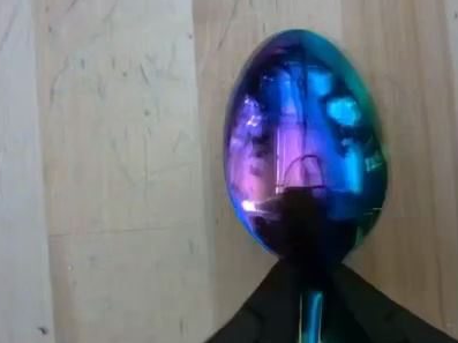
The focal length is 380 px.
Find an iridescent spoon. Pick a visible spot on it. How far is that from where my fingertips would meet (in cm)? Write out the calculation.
Where the fingertips would meet: at (309, 272), depth ≈ 11.0 cm
Iridescent spoon: at (306, 163), depth ≈ 8.5 cm
Forward = object depth - fingertip depth = 8.5 - 11.0 = -2.5 cm
Right of the fingertips ≈ -0.3 cm
Down from the fingertips ≈ -2.9 cm
Distance = √(forward² + right² + down²) = √((-2.5)² + (-0.3)² + (-2.9)²) = 3.8 cm
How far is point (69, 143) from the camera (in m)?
0.100
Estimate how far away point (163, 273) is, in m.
0.102
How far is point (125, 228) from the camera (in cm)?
10.1
